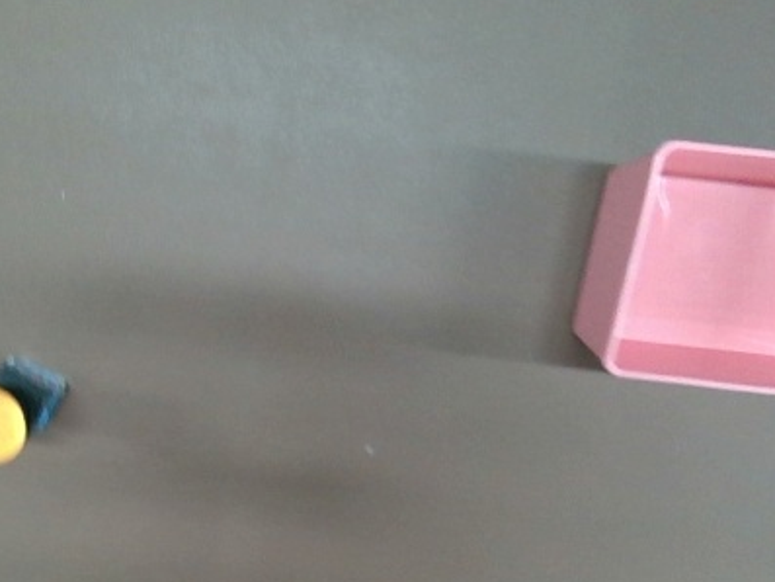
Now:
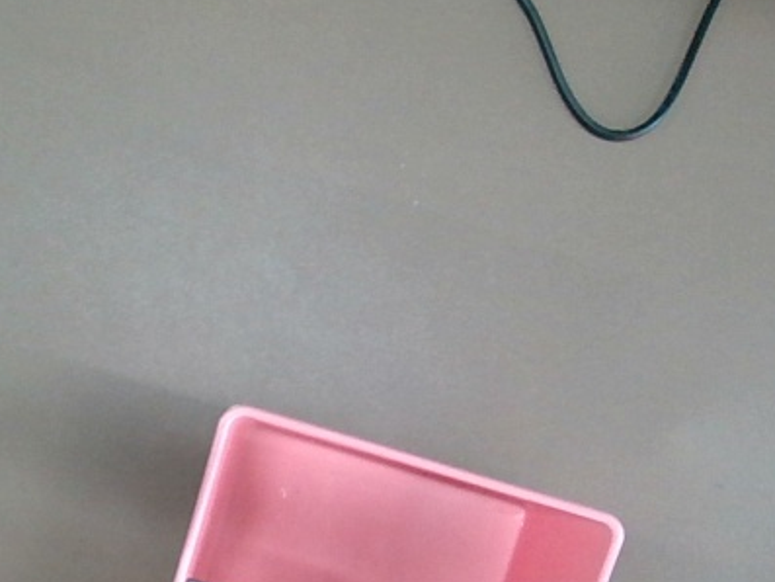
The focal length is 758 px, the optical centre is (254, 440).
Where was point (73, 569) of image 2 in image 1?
[479, 315]
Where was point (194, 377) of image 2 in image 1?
[564, 141]
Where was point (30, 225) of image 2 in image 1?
[418, 36]
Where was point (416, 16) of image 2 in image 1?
out of view
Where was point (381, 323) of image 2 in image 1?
[719, 63]
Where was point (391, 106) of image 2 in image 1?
out of view
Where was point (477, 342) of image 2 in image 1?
out of view
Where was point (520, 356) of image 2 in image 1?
out of view
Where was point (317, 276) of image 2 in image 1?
[663, 32]
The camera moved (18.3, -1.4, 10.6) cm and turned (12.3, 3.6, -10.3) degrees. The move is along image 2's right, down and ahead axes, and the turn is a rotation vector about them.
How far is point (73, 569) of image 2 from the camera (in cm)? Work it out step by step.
Same point in image 1: (479, 315)
Lens distortion: small
Corrected for the turn = (479, 315) rotated by (-12.3, -3.6, 10.3) degrees = (431, 516)
Parallax in x = 431 - 73 = 358 px
Pixels from centre = 431 - 254 = 177 px
Depth = (focal length · move right - pixels from centre · move ahead) / parallax = (758 · 18.3 - 177 · 10.6) / 358 = (13871.4 - 1876.2) / 358 = 11995.2 / 358 = 33.5 cm
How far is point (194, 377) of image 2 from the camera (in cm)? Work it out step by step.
Same point in image 1: (564, 141)
Lens distortion: small
Corrected for the turn = (564, 141) rotated by (-12.3, -3.6, 10.3) degrees = (527, 371)
Parallax in x = 527 - 194 = 333 px
Pixels from centre = 527 - 254 = 273 px
Depth = (focal length · move right - pixels from centre · move ahead) / parallax = (758 · 18.3 - 273 · 10.6) / 333 = (13871.4 - 2893.8) / 333 = 10977.6 / 333 = 33.0 cm
